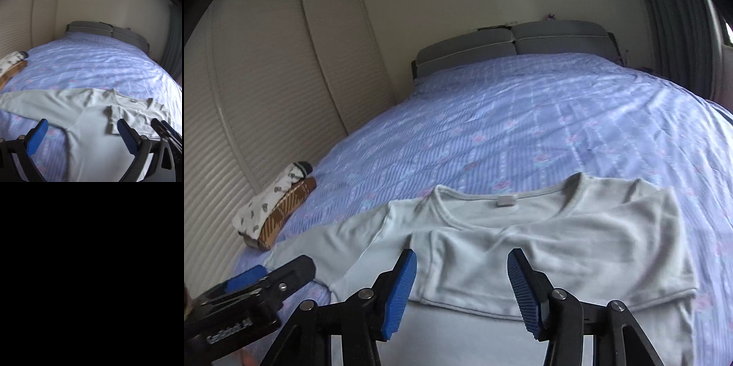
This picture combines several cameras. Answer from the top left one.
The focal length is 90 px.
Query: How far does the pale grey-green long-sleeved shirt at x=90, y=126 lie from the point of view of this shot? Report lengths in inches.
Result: That's 7.2 in.
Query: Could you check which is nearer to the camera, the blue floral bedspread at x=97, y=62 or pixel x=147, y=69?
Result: The blue floral bedspread at x=97, y=62, I think.
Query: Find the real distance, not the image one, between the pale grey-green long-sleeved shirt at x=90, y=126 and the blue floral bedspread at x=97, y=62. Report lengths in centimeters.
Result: 31.0 cm
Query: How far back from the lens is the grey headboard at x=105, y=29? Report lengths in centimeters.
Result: I'd estimate 144.4 cm.
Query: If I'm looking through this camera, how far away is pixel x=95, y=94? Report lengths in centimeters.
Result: I'd estimate 24.7 cm.
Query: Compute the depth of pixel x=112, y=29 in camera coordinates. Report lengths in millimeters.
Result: I'd estimate 1464 mm.
